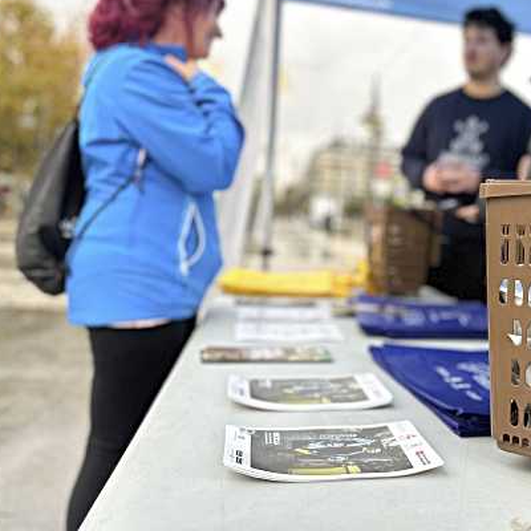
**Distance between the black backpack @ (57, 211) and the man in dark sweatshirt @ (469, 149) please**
Close to 1.50 m.

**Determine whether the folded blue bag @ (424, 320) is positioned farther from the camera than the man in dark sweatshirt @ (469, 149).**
No.

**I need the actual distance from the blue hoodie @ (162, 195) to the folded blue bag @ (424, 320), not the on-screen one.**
Roughly 0.72 m in a straight line.

